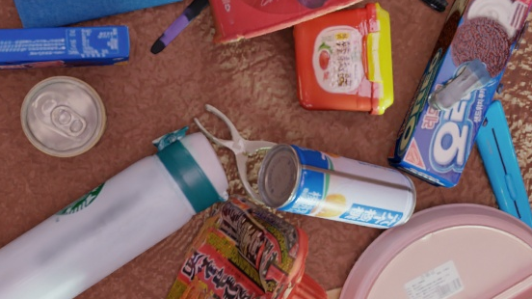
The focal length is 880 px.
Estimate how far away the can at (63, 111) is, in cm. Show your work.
Opposite edges: (20, 116), (106, 116)
Physical size ≈ 6.6 cm
Size in the image = 106 - 20 = 86 px
Distance from the camera = focal length * physical size / size in the image = 880 * 6.6 / 86 = 67.5 cm
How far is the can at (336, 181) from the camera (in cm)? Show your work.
Opposite edges: (258, 172), (415, 206)
Physical size ≈ 13.4 cm
Size in the image = sqrt((415 - 258)^2 + (206 - 172)^2) = 161 px
Distance from the camera = focal length * physical size / size in the image = 880 * 13.4 / 161 = 73.2 cm
